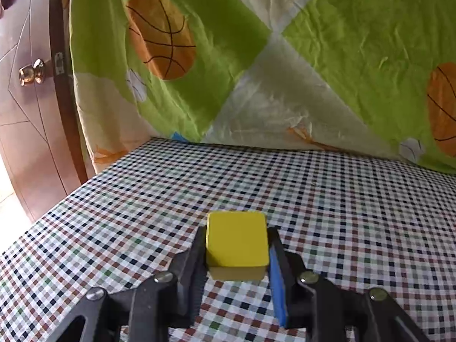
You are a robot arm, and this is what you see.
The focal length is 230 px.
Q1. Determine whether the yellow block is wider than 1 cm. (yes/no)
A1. yes

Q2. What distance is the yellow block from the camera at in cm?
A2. Depth: 10 cm.

